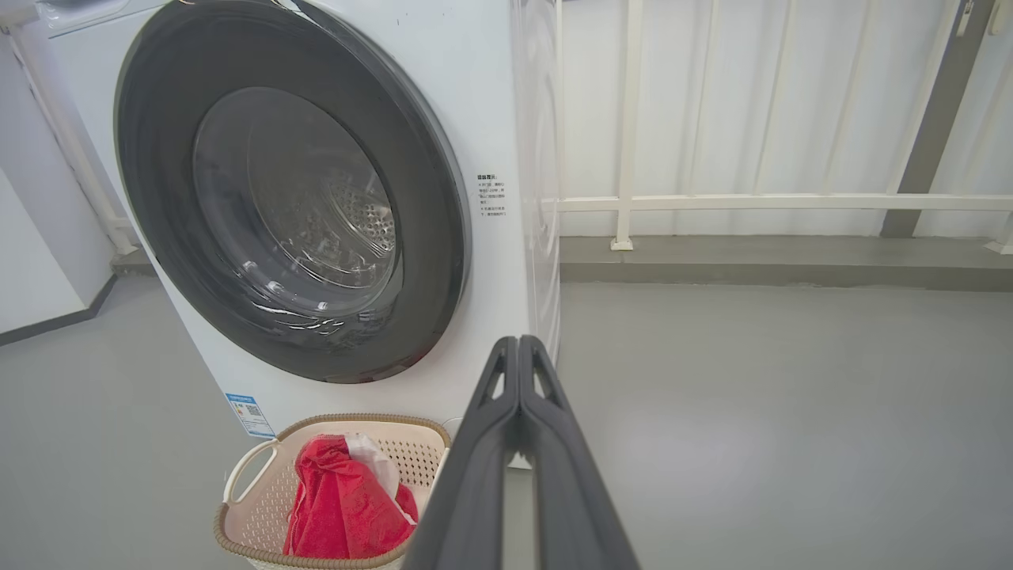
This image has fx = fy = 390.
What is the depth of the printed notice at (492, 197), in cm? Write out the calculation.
Real size ≈ 4.6 cm
Edge pixels: (491, 174), (493, 216)
Size in the image = sqrt((493 - 491)^2 + (216 - 174)^2) = 42 px
Depth = focal length * real size / size in the image = 390 * 4.6 / 42 = 42.7 cm
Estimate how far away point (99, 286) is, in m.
1.368
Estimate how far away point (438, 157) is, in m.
0.386
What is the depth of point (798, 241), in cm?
125.9
